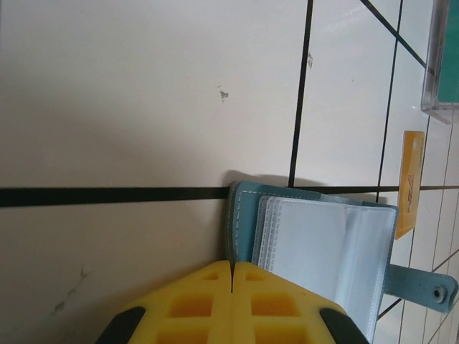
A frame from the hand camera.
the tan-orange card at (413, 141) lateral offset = Right: 14.7 centimetres
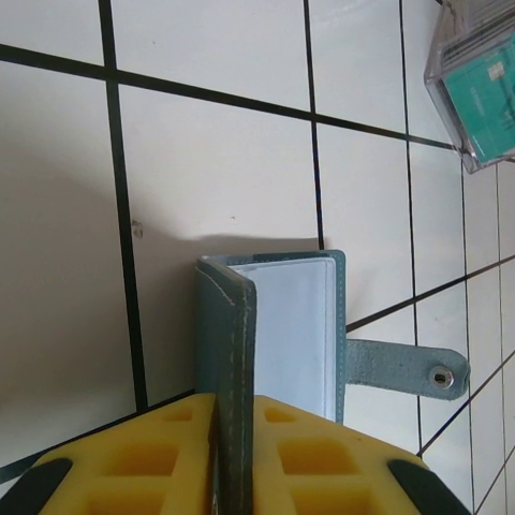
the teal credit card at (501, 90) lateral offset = Right: 18.2 centimetres
